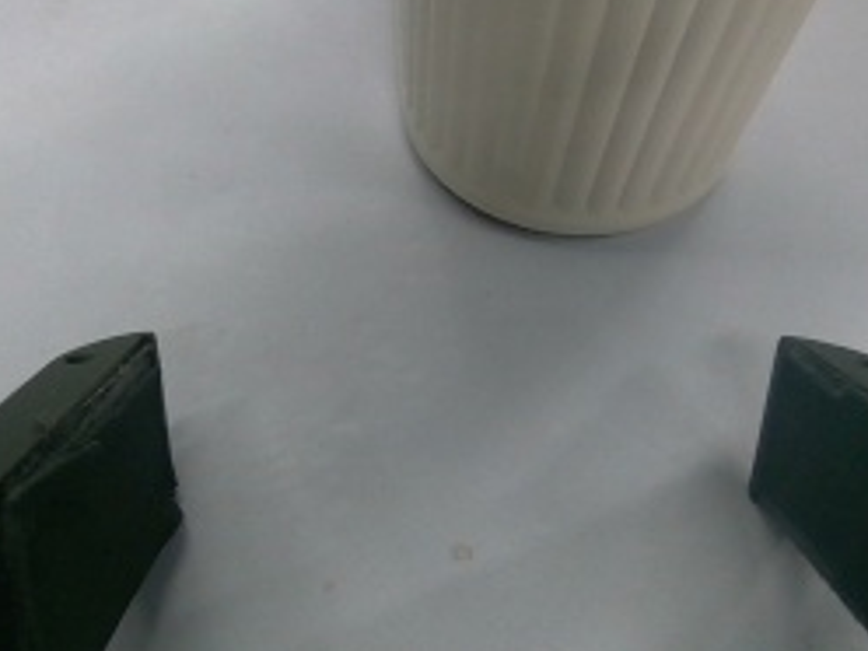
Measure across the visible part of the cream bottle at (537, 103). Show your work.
Actual span ≈ 5.3 cm
Opposite edges: (400, 103), (757, 103)
Span in the image = 757 − 400 = 357 px
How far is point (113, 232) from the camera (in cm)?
12.1
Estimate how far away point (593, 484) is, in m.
0.10
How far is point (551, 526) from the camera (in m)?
0.10
